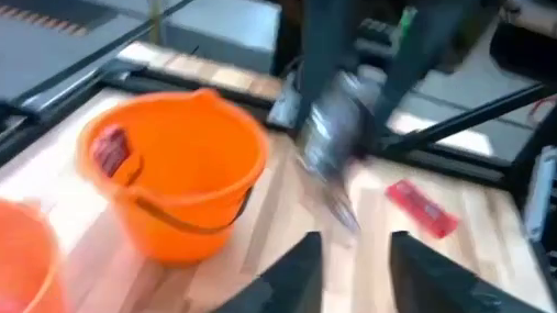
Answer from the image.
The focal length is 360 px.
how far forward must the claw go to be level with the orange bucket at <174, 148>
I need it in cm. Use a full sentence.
Along the tool axis, the orange bucket at <174, 148> sits beyond the tool tip by 31.1 centimetres.
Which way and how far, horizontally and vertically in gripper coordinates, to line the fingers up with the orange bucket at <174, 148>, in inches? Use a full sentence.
The gripper should go 7.5 inches to the left and 1.9 inches down.
